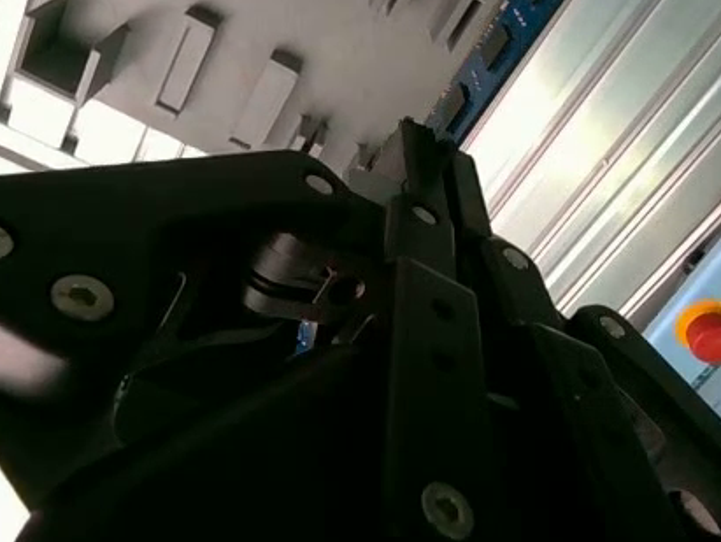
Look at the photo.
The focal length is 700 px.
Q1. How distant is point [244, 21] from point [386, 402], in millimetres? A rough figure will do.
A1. 314 mm

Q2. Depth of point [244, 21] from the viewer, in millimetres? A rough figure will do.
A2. 350 mm

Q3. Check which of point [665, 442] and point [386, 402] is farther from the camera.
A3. Point [665, 442]

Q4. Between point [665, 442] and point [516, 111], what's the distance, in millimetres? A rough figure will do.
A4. 297 mm

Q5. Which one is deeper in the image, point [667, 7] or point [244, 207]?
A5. Point [667, 7]

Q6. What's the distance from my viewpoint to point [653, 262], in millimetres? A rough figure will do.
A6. 431 mm

